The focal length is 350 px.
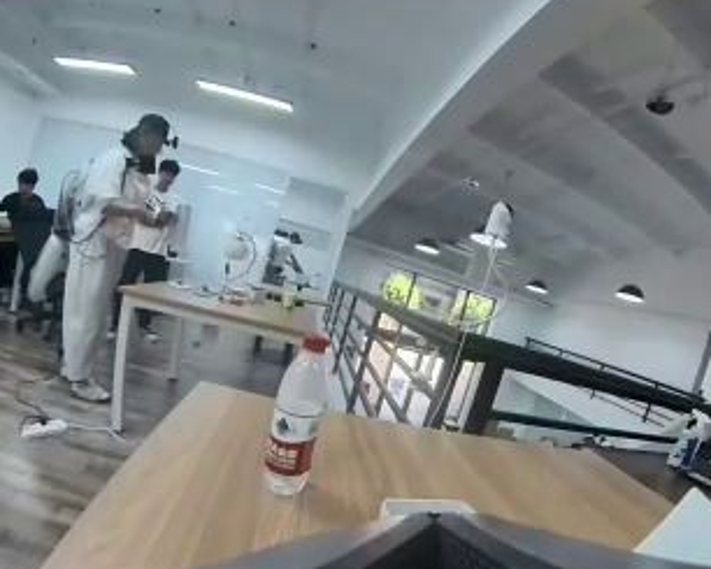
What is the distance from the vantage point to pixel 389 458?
2.002ft

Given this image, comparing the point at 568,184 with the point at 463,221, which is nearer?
the point at 568,184

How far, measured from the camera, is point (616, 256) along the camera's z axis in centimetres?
496.7

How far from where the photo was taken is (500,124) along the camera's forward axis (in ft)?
12.099

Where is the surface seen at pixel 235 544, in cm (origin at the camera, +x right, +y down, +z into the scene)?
(-14.6, 27.7, 32.4)

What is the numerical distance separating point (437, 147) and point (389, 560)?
261.5 cm

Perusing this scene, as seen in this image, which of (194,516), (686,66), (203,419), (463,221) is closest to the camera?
(194,516)

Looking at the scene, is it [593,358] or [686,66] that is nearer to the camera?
[686,66]

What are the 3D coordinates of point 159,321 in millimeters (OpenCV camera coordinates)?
(-2206, 358, 3826)

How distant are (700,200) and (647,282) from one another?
1872 millimetres

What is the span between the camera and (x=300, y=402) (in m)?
0.438

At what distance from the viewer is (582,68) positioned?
7.866ft

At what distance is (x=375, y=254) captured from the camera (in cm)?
590.8

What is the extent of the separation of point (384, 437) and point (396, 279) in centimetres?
506.9

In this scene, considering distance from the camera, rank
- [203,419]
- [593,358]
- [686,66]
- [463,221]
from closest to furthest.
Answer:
[203,419] → [686,66] → [593,358] → [463,221]

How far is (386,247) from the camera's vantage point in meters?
6.032

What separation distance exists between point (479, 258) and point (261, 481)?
5722 millimetres

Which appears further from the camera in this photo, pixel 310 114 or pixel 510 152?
pixel 310 114

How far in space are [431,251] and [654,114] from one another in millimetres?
3851

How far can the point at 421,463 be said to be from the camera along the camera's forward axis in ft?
2.024

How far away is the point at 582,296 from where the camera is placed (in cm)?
514.5

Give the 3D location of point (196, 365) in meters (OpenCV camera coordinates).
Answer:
(-1.398, 0.665, 2.970)

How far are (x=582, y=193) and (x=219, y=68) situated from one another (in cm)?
519.1
